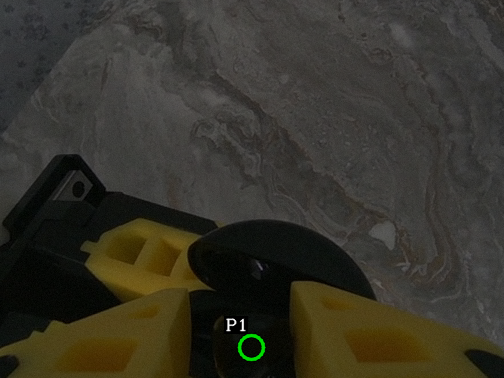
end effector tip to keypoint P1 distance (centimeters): 0.8
